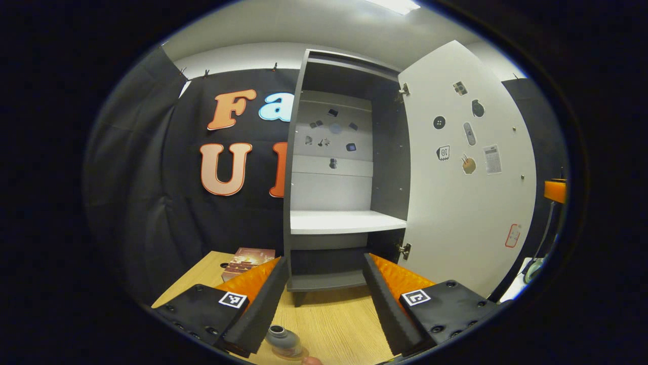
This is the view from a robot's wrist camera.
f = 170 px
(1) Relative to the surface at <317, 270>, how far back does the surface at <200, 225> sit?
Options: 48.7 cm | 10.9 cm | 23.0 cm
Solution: 23.0 cm
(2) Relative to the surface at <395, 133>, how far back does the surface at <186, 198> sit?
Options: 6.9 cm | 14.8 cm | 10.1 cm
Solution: 14.8 cm
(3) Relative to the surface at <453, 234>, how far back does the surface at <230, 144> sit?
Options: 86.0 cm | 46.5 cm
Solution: 46.5 cm
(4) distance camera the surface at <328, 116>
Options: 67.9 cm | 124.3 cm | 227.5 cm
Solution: 67.9 cm
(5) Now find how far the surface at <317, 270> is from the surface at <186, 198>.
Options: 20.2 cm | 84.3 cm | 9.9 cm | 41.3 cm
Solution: 84.3 cm
